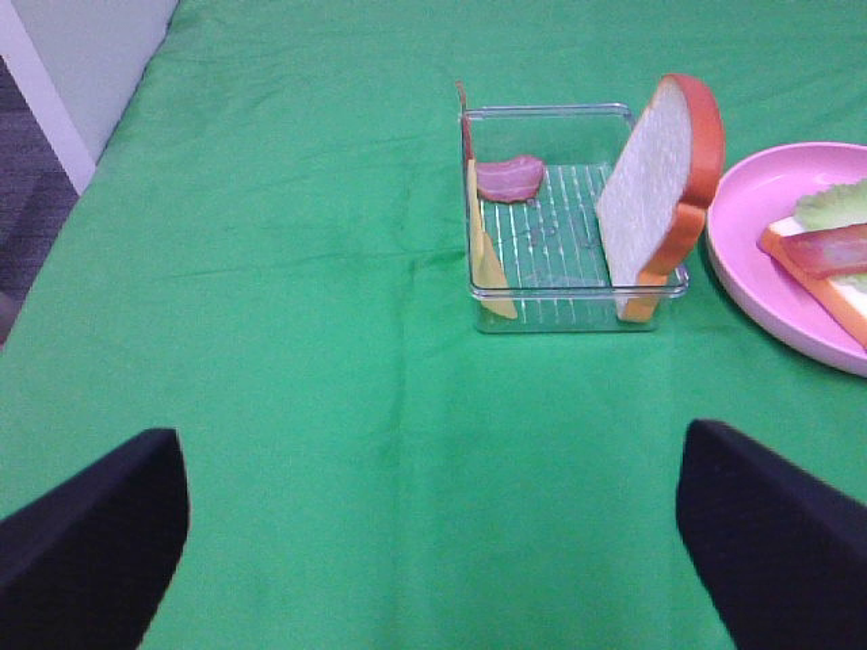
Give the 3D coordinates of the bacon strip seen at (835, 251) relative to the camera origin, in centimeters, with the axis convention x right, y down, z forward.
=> (26.3, -2.9, 43.9)
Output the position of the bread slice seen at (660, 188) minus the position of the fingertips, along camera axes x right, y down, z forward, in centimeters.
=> (13.6, -9.5, 27.7)
